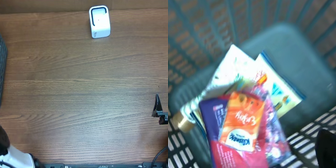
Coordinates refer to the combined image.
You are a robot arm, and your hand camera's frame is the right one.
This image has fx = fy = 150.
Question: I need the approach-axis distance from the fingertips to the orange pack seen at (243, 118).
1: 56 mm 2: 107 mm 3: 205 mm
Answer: 2: 107 mm

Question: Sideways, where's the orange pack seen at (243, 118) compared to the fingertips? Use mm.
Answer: right by 16 mm

